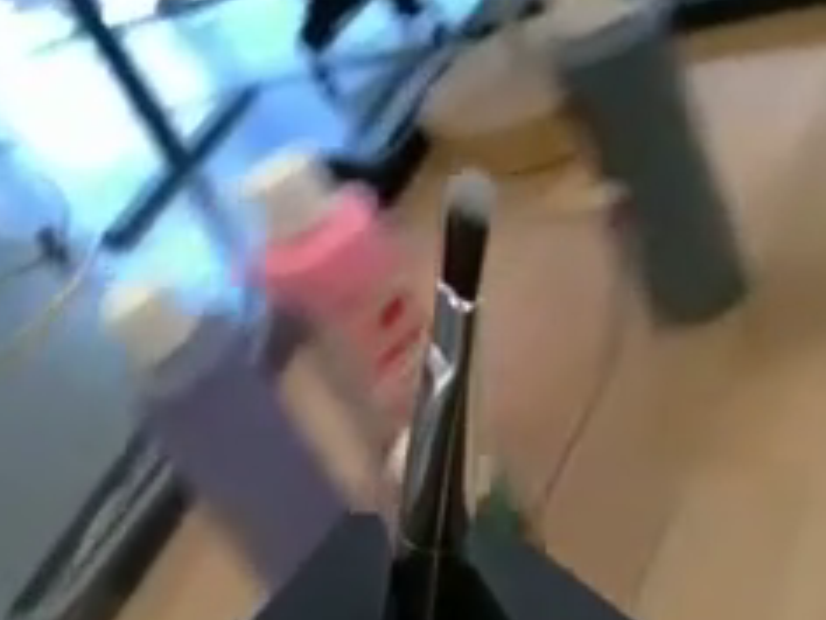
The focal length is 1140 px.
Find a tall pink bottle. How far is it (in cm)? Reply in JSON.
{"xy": [337, 264], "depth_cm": 40.4}
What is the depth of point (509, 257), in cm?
60.8
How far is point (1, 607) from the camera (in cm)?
207.0
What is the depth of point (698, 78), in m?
0.660
